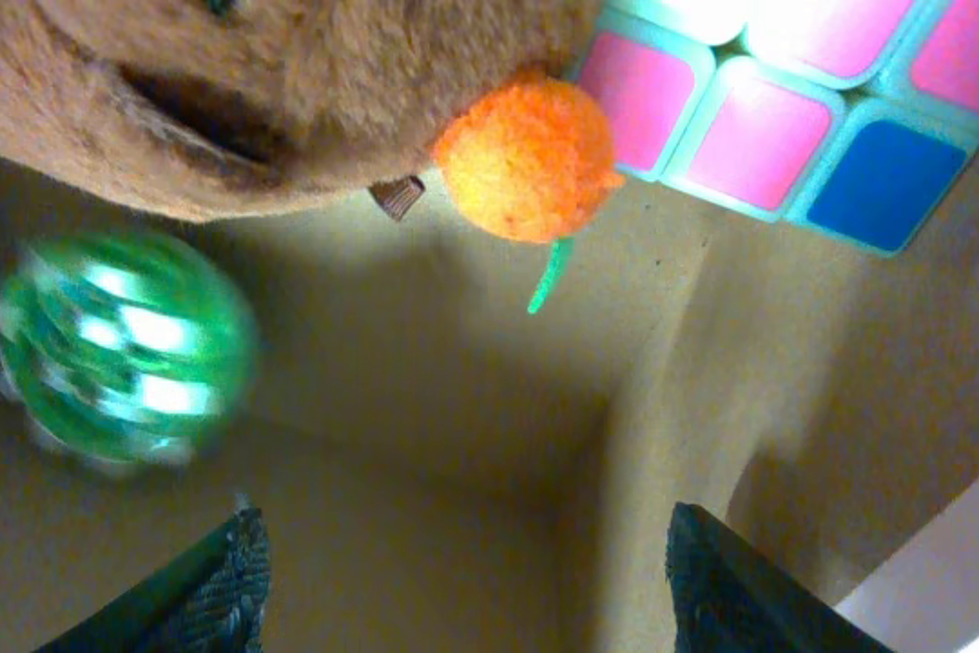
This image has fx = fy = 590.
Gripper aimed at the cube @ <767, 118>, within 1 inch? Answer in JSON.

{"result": false}

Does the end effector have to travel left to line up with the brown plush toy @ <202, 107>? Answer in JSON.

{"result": true}

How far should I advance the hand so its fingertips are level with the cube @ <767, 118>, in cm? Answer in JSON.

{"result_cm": 1.2}

